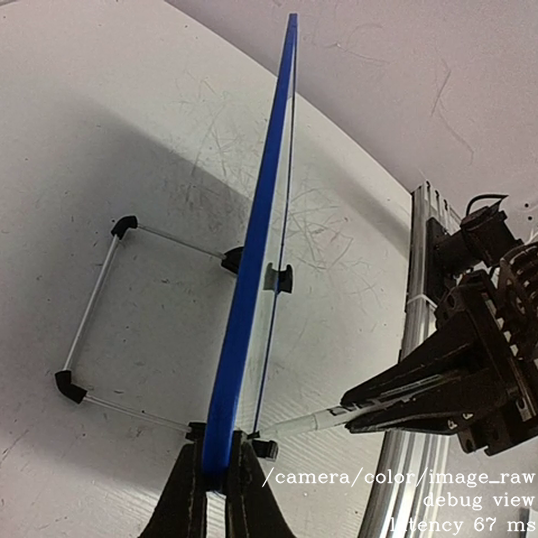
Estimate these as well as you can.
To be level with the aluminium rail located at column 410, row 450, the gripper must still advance 16.0 cm.
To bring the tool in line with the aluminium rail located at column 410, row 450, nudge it right.
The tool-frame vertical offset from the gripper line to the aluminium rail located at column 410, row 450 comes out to 24.2 cm down.
